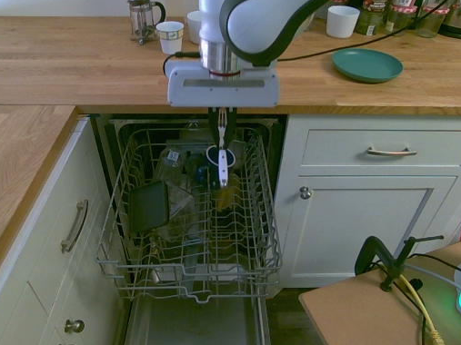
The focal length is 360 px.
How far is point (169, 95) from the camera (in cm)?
65.0
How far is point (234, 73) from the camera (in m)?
0.616
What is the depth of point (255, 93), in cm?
64.5
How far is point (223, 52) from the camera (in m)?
0.578
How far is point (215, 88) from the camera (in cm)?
64.1
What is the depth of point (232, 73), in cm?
61.5
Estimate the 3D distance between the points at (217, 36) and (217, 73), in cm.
6.8
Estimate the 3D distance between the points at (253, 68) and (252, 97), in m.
0.059
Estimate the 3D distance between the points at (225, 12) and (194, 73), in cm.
17.6
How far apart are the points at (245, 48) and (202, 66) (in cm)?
16.7
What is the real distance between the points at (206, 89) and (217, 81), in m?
0.024
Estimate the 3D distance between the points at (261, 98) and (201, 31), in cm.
15.9
